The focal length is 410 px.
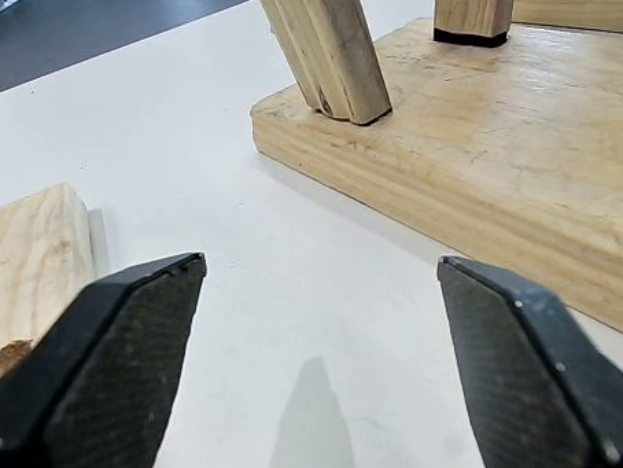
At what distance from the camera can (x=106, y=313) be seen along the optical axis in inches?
2.55

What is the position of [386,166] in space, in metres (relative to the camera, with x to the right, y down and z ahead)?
(0.028, -0.025, 0.156)

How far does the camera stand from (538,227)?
11.7cm

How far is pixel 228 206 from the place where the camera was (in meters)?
0.194

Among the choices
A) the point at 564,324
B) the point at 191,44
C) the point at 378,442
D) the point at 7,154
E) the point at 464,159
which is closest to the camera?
the point at 564,324

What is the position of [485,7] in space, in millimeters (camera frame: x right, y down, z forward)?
(86, -112, 205)

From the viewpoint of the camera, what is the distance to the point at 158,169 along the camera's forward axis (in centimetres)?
23.2

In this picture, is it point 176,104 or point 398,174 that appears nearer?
point 398,174

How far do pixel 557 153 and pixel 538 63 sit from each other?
0.248ft

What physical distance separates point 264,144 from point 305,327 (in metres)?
0.113

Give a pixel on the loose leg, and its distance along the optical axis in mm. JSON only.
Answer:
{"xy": [22, 266], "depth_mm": 156}

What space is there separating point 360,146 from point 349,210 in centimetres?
2.7

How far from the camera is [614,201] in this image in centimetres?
11.6

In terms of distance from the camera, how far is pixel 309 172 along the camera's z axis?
196 mm

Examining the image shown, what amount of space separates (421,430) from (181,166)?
0.182m

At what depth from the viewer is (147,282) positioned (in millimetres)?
77

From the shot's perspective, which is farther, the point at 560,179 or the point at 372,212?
the point at 372,212

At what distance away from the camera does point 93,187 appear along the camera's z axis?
0.230 meters

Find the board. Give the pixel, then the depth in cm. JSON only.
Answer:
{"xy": [550, 170], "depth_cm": 13.1}
